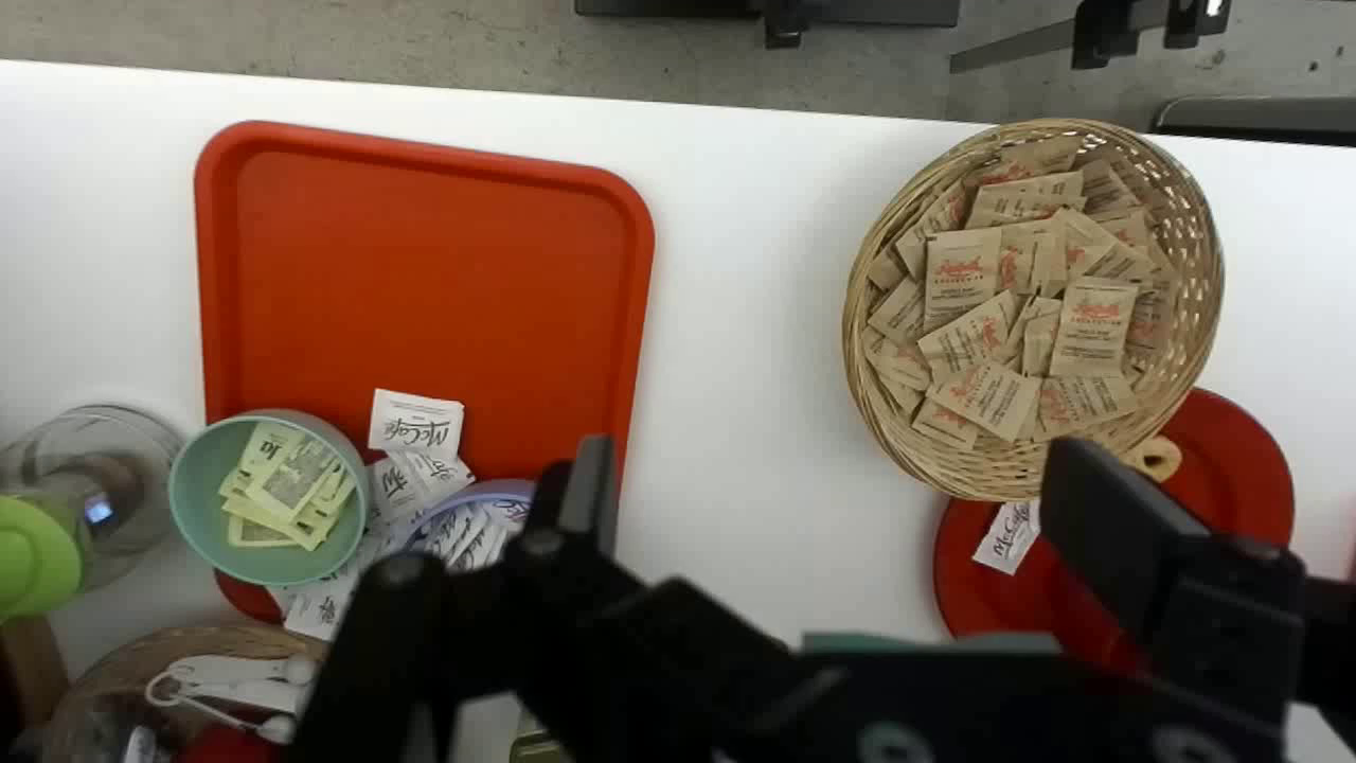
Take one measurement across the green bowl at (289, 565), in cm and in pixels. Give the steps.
Actual size ~ 12.5 cm
Edges: (174, 517), (367, 478)
Size in the image = sqrt((367 - 174)**2 + (517 - 478)**2) = 197 px
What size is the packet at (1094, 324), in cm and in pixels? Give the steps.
Actual size ~ 6.2 cm
Edges: (1083, 376), (1105, 278)
Size in the image = sqrt((1105 - 1083)**2 + (376 - 278)**2) = 100 px
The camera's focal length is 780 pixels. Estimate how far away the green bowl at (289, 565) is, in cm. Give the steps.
Distance = focal length * actual size / size in the image = 780 * 12.5 / 197 = 49.5 cm
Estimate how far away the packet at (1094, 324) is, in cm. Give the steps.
Distance = focal length * actual size / size in the image = 780 * 6.2 / 100 = 48.4 cm
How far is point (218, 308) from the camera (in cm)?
49.6
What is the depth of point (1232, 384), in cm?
54.3
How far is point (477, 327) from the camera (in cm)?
51.5
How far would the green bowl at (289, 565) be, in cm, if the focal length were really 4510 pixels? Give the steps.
Distance = focal length * actual size / size in the image = 4510 * 12.5 / 197 = 286.2 cm
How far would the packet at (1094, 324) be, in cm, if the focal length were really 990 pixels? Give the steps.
Distance = focal length * actual size / size in the image = 990 * 6.2 / 100 = 61.4 cm
